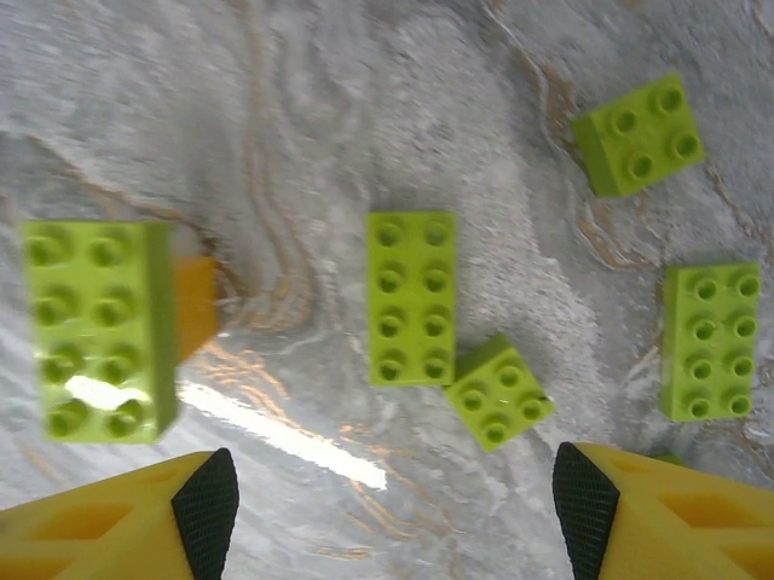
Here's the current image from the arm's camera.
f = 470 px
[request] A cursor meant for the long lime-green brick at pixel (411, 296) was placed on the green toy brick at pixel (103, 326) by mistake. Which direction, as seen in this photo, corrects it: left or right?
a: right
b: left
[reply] a: right
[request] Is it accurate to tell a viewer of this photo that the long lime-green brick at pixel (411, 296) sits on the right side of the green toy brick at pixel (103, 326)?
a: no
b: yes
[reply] b: yes
